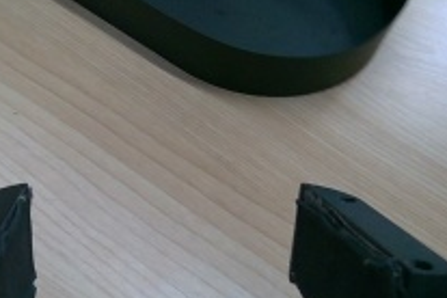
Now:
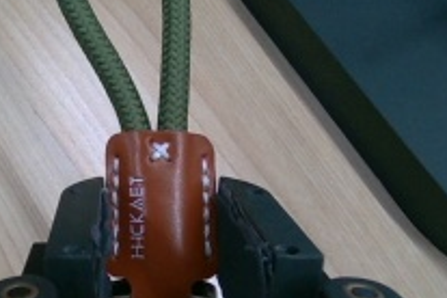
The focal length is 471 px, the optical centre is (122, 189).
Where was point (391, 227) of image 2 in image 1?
[172, 81]
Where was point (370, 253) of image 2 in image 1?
[158, 104]
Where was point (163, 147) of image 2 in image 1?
moved
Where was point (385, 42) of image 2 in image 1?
out of view
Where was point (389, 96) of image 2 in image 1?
out of view
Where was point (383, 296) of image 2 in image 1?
on the gripper
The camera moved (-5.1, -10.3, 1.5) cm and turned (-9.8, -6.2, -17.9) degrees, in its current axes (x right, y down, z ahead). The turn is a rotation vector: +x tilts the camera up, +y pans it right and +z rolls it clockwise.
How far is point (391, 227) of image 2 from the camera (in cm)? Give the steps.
Match in image 1: (172, 81)
Lens distortion: small
Without the rotation = (172, 81) rotated by (9.8, 6.2, 17.9) degrees = (274, 21)
Disparity in y = 21 - 227 = -206 px
Pixels from centre = 21 - 189 = -168 px
Depth = (focal length * move down - pixels from centre * move ahead) / disparity = (471 * (-10.3) - (-168) * 1.5) / (-206) = (-4851.3 - (-252)) / (-206) = -4599.3 / (-206) = 22.3 cm
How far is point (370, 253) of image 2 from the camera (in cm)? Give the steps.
Match in image 1: (158, 104)
Lens distortion: small
Without the rotation = (158, 104) rotated by (9.8, 6.2, 17.9) degrees = (251, 41)
Disparity in y = 41 - 253 = -212 px
Pixels from centre = 41 - 189 = -148 px
Depth = (focal length * move down - pixels from centre * move ahead) / disparity = (471 * (-10.3) - (-148) * 1.5) / (-212) = (-4851.3 - (-222)) / (-212) = -4629.3 / (-212) = 21.8 cm
